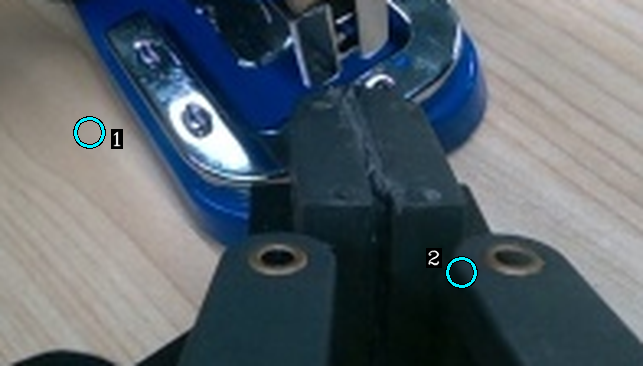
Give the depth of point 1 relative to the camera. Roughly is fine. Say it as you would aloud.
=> Five inches
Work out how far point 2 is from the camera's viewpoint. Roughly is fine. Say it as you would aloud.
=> Three inches
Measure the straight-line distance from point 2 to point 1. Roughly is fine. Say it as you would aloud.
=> Four inches
